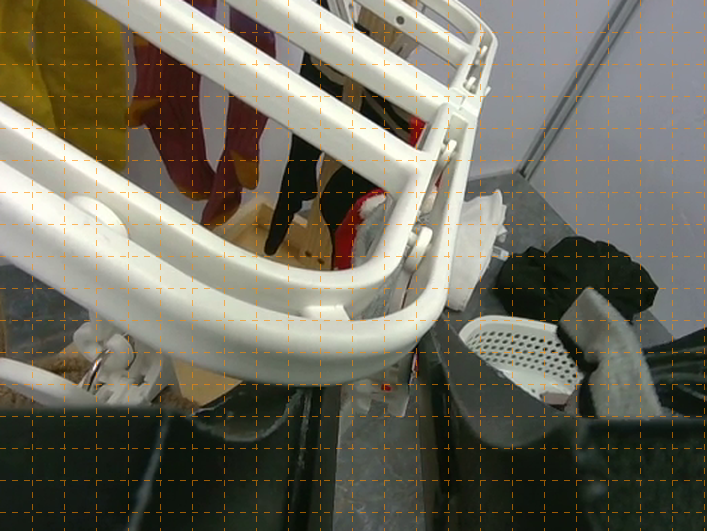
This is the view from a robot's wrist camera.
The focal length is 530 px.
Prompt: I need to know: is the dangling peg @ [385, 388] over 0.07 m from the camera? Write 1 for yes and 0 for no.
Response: 1

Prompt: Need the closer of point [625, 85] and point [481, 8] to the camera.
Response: Of point [625, 85] and point [481, 8], nearest the camera position is point [481, 8].

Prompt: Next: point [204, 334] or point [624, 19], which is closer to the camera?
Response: Weighing point [204, 334] against point [624, 19] for camera distance, the nearer is point [204, 334].

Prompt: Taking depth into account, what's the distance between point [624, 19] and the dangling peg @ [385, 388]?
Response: Point [624, 19] and the dangling peg @ [385, 388] sit about 0.910 m from each other.

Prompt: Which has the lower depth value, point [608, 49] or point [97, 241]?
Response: The nearer to the camera, of point [608, 49] and point [97, 241], is point [97, 241].

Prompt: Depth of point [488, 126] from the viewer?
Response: From the viewpoint of this photo, point [488, 126] is 0.915 m away.

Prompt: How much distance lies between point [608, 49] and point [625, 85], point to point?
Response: Measured point to point, point [608, 49] and point [625, 85] are 0.070 m apart.

